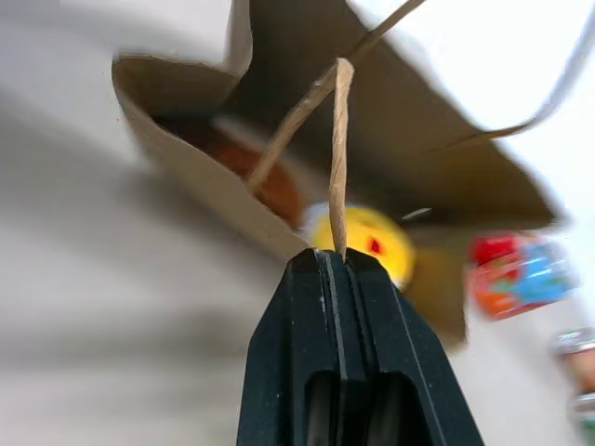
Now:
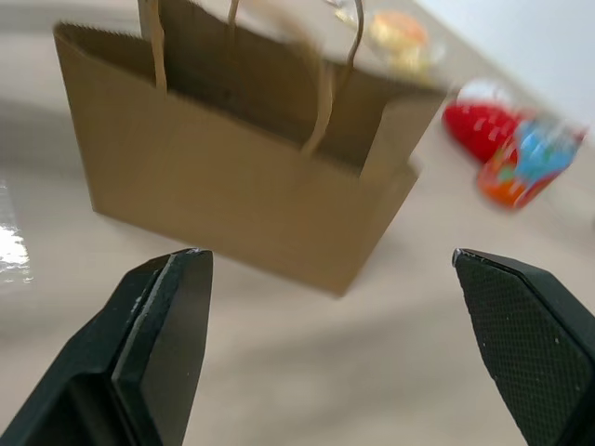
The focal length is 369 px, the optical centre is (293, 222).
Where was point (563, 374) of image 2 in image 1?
on the gripper
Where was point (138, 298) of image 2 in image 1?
on the gripper
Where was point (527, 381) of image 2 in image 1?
on the gripper
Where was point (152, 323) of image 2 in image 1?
on the gripper
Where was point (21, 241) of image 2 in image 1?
out of view
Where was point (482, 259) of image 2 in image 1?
on the gripper
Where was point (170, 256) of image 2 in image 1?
on the gripper
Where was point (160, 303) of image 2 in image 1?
on the gripper
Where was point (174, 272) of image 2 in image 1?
on the gripper
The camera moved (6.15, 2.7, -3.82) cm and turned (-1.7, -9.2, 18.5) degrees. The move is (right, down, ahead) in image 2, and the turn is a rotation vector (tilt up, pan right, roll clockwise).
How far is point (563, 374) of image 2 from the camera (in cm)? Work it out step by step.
Match in image 1: it moves with the camera, so can't triangulate
Depth by eye ≈ 6.1 cm
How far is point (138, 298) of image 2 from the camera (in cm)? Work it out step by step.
Match in image 1: it moves with the camera, so can't triangulate
Depth by eye ≈ 6.7 cm
